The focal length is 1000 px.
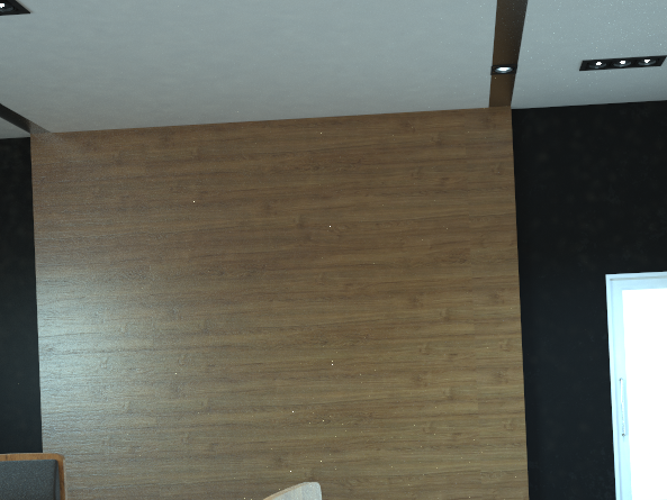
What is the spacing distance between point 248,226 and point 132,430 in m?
2.15

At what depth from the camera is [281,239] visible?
30.2 ft

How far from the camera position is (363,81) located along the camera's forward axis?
8215 mm

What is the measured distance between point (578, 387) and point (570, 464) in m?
0.70

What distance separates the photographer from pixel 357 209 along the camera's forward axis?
9131 millimetres

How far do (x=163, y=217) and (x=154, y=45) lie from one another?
241 centimetres

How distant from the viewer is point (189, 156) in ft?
30.9

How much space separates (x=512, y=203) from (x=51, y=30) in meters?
4.12

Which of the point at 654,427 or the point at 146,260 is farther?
the point at 146,260

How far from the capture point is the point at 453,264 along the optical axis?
896 cm

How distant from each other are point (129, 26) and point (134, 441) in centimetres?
396

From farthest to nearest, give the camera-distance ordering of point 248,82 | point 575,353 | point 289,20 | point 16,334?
1. point 16,334
2. point 575,353
3. point 248,82
4. point 289,20

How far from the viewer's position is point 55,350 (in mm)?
9357

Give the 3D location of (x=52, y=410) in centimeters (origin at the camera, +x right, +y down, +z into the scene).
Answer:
(-258, 149, 929)

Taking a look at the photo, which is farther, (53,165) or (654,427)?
(53,165)

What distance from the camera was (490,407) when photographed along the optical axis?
28.7 ft

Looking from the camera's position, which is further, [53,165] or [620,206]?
[53,165]

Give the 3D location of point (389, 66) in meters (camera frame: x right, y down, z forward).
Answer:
(0.44, -1.40, 7.85)

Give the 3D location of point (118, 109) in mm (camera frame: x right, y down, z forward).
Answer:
(-1821, -1182, 8871)

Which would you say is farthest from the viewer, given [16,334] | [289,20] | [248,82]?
[16,334]

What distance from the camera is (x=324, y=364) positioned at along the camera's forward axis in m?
9.00

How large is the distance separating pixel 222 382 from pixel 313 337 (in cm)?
93

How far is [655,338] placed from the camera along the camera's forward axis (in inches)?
345
